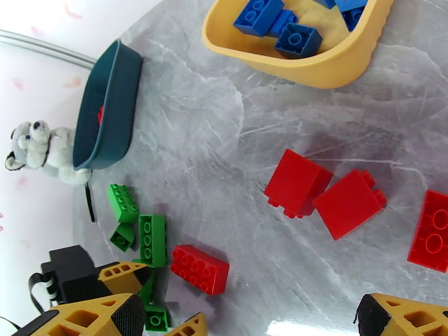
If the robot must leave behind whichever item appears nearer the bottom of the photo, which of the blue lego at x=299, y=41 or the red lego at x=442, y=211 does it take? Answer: the blue lego
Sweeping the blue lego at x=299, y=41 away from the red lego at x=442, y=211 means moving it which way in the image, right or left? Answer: left
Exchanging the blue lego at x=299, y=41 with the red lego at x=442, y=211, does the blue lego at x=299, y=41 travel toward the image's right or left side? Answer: right
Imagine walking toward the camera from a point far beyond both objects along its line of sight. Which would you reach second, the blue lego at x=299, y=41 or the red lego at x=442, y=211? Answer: the red lego
